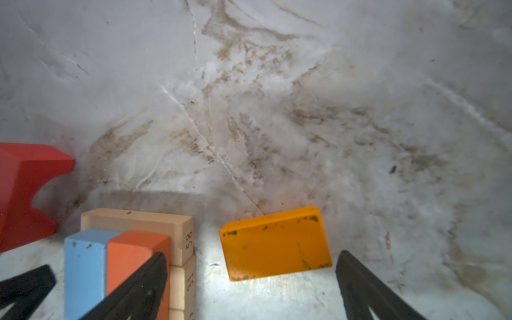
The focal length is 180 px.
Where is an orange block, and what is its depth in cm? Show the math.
Location: (272, 244)
Opposite edges: (224, 256), (325, 235)
Size in pixels = √((325 − 224)² + (256 − 235)²) = 103 px
True size ≈ 5.7 cm
Depth = focal length × true size ÷ size in pixels = 180 × 5.7 ÷ 103 = 10.0 cm
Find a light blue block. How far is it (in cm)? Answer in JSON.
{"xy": [84, 244], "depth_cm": 10.0}
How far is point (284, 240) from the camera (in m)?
0.098
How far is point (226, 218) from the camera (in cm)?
11.8
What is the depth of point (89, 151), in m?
0.135
